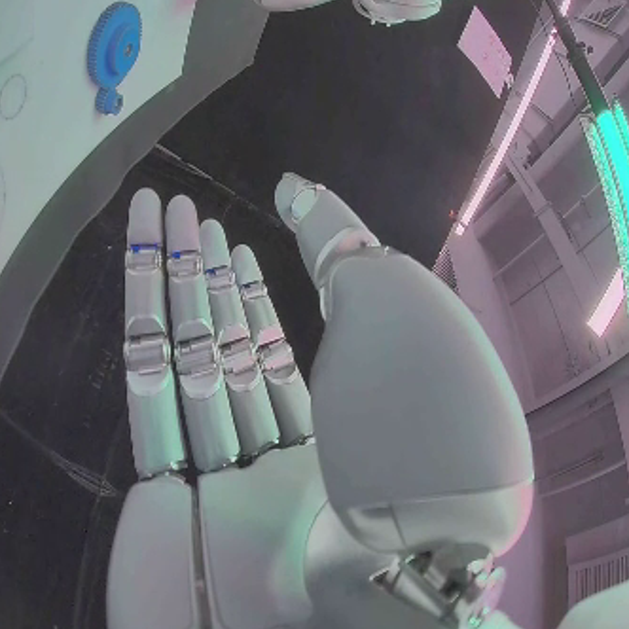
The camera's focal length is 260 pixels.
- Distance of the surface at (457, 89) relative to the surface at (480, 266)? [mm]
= 1787
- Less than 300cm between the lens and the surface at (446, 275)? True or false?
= True.
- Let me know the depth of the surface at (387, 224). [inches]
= 40.3
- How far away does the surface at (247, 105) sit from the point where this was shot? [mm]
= 781
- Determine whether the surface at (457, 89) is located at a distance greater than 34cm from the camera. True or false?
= True.
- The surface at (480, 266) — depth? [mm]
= 2201
